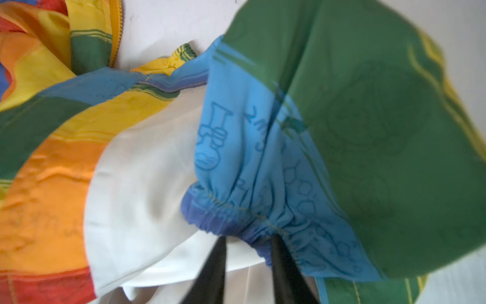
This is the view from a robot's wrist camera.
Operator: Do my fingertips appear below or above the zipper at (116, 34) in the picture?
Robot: Below
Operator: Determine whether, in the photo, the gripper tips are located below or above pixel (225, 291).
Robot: Above
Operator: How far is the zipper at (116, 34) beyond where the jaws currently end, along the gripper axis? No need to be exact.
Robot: 15cm
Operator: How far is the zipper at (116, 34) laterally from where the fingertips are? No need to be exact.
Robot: 14cm to the left
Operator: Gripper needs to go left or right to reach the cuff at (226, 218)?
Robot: Left
